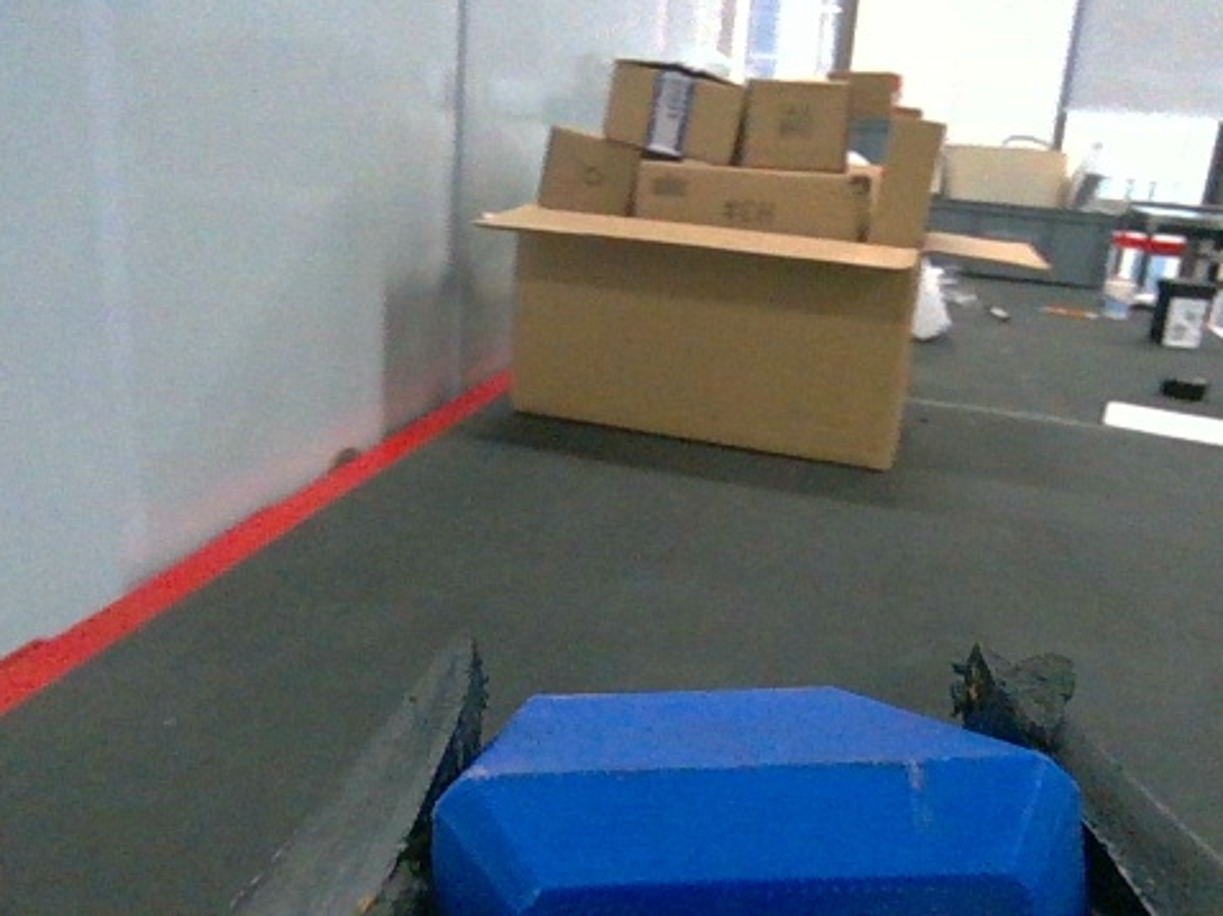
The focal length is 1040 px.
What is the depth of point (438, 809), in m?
0.071
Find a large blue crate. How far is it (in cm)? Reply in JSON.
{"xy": [671, 863], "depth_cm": 6.4}
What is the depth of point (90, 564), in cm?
73.7
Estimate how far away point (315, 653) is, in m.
0.706
